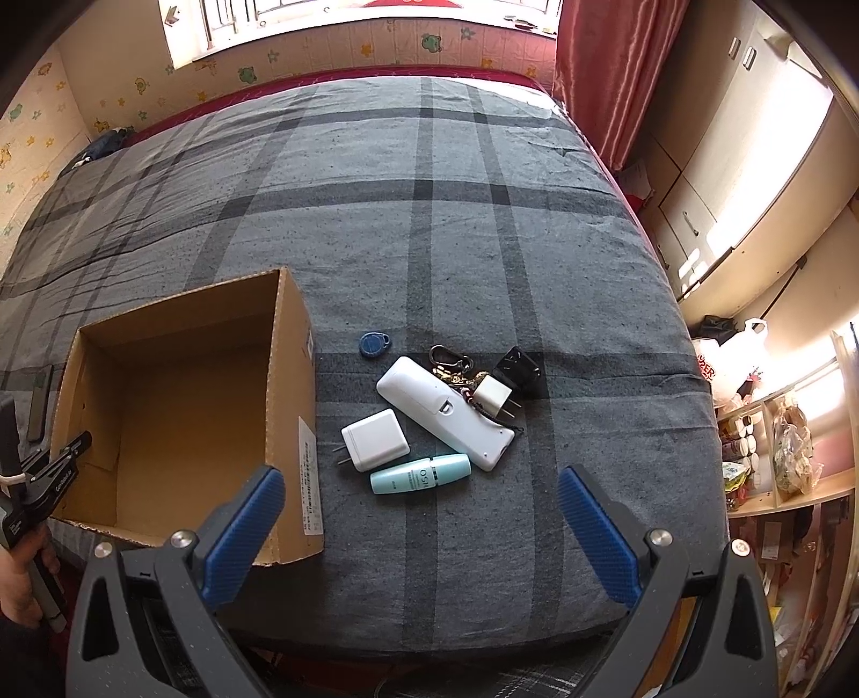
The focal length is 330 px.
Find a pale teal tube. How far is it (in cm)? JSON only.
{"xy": [424, 473], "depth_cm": 27.2}
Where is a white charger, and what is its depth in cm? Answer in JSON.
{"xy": [374, 440], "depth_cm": 28.3}
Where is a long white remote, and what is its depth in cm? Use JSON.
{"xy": [407, 386], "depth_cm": 31.1}
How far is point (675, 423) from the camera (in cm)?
29.3
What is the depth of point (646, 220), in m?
1.014
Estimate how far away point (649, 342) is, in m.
0.338
